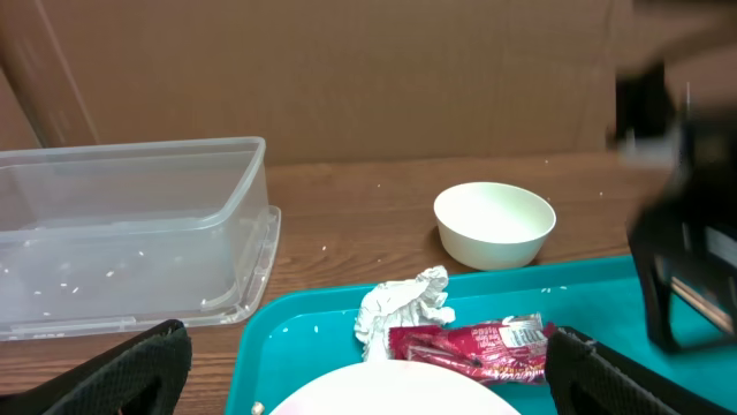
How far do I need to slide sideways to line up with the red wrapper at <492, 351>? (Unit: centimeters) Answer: That's 9.1 cm to the right.
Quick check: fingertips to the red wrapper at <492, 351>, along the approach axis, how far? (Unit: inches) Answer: 5.1 in more.
